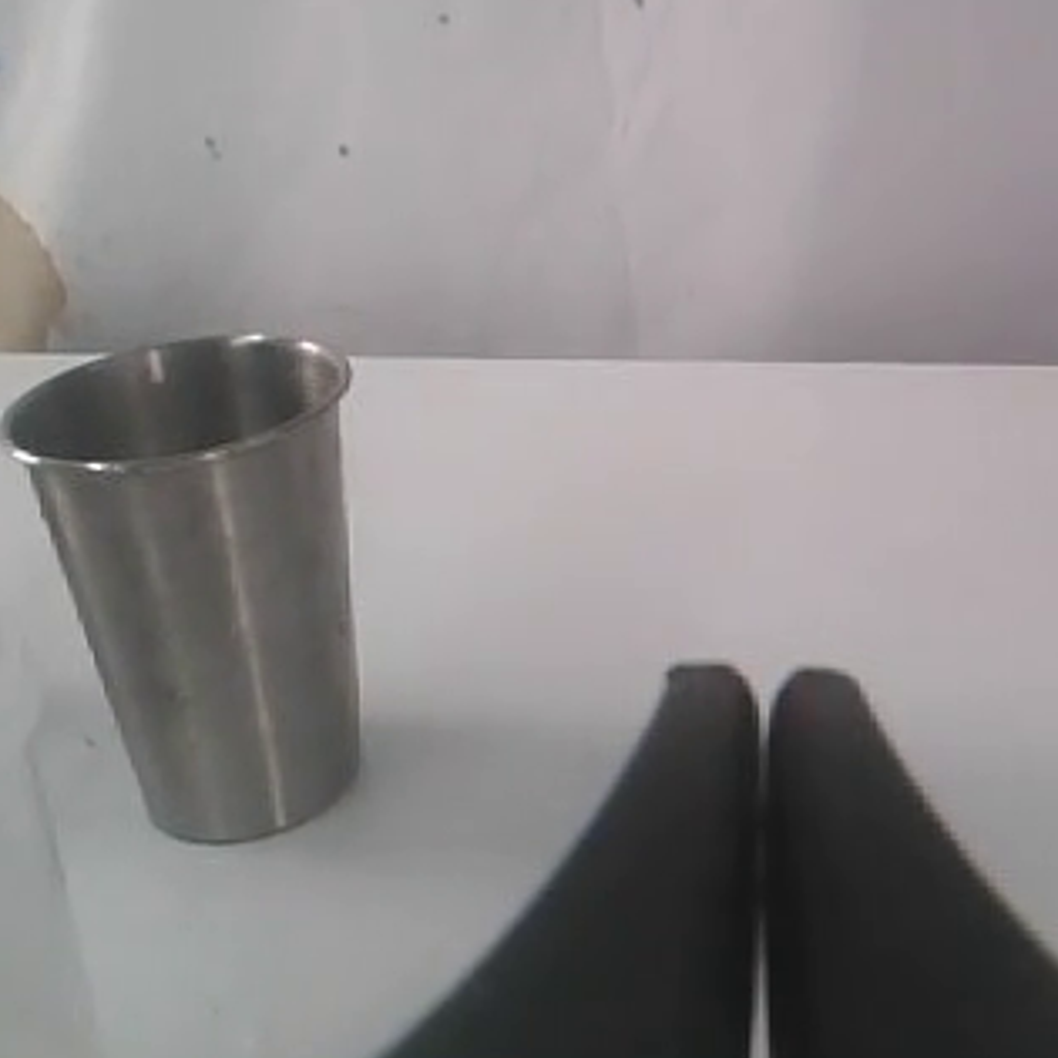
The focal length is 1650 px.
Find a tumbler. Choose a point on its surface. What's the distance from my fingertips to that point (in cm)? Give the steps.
Where the fingertips would meet: pixel (761, 862), depth ≈ 12.0 cm
Tumbler: pixel (199, 582), depth ≈ 38.4 cm
Forward = object depth - fingertip depth = 38.4 - 12.0 = 26.4 cm
Right of the fingertips ≈ -12.6 cm
Down from the fingertips ≈ 0.9 cm
Straight-line distance = √(forward² + right² + down²) = √(26.4² + (-12.6)² + 0.9²) = 29.3 cm
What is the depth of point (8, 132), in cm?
91.3
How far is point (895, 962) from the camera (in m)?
0.079
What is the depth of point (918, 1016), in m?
0.074
